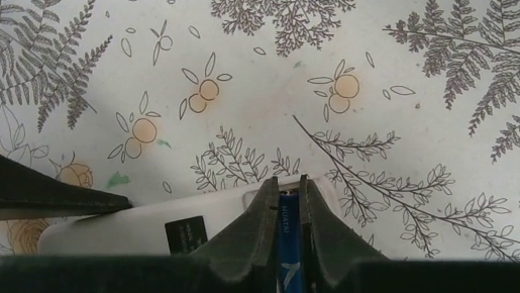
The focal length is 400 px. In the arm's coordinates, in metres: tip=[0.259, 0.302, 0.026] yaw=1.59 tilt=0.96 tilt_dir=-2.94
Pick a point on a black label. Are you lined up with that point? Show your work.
Black label: at (187, 234)
Going straight down, the gripper lands at: (291, 189)
Gap right in the image: about -0.041 m
Gap up in the image: about -0.018 m
Image right, in the arm's axes = (cos(yaw), sin(yaw)) = (cos(1.59), sin(1.59)) = (-0.019, 1.000)
Image up, in the arm's axes = (-sin(yaw), cos(yaw)) = (-1.000, -0.019)
Move = gap right * image right + gap up * image up = -0.041 * (-0.019, 1.000) + (-0.018) * (-1.000, -0.019) = (0.019, -0.041) m
New position = tip + move = (0.259, 0.302) + (0.019, -0.041) = (0.278, 0.261) m
Length of the move = sqrt(0.019^2 + (-0.041)^2) = 0.045 m
Lined up (within 0.02 m)? 0.045 >= 0.02, so no
